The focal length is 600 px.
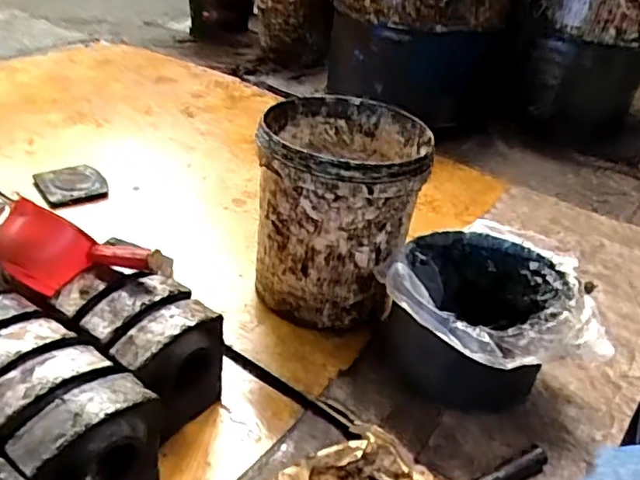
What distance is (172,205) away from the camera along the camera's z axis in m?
1.287

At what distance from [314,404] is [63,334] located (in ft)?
1.219

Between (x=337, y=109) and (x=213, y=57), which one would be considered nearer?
(x=337, y=109)

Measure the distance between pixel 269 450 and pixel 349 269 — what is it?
30.0 centimetres

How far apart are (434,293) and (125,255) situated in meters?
0.513

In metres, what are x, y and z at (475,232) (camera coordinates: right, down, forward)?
(0.264, -0.012, 1.020)

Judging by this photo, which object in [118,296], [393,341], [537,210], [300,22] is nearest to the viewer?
[118,296]

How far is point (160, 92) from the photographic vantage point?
67.44 inches

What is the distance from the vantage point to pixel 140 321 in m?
0.805

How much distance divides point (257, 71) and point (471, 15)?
0.720 metres

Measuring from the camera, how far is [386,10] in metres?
1.371

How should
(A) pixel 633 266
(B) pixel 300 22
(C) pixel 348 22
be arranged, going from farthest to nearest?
(B) pixel 300 22, (C) pixel 348 22, (A) pixel 633 266

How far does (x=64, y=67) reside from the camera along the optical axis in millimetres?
1830

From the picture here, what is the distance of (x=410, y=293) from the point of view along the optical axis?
0.883 meters

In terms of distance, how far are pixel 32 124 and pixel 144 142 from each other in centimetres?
29.5

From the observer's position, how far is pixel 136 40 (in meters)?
2.096

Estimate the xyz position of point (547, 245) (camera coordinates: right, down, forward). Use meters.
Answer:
(0.377, 0.010, 0.999)

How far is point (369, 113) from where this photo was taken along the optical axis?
1.052m

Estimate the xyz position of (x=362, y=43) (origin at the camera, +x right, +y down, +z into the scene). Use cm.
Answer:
(10.4, -48.0, 147.5)

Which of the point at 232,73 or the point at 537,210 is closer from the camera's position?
the point at 537,210

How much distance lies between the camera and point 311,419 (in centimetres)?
89.7

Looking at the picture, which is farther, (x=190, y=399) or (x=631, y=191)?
(x=631, y=191)

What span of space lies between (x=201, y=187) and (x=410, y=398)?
694mm
